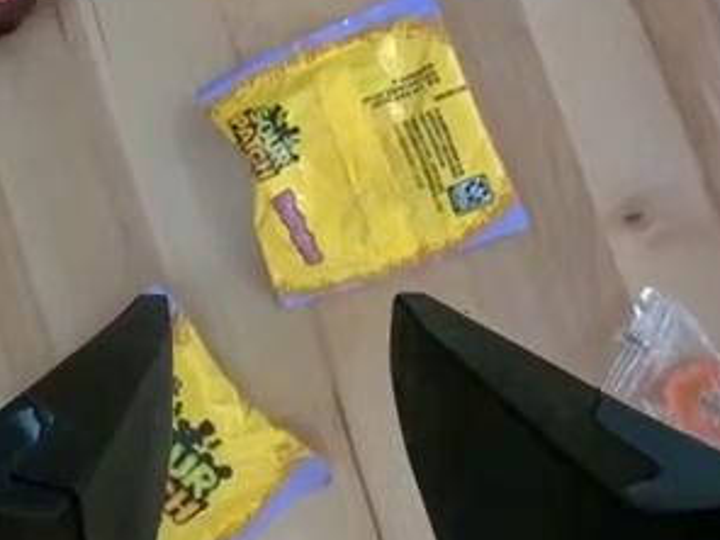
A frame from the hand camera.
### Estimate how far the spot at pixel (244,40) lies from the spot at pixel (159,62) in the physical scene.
Approximately 0.029 m.

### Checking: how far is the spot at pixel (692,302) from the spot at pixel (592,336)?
Approximately 0.030 m.

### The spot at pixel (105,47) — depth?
Approximately 0.247 m.

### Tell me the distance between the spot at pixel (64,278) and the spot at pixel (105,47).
Approximately 0.078 m.

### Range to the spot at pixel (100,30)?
Approximately 0.246 m.

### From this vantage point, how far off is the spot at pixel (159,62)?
Approximately 0.248 m.

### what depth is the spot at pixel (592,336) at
Approximately 0.256 m.

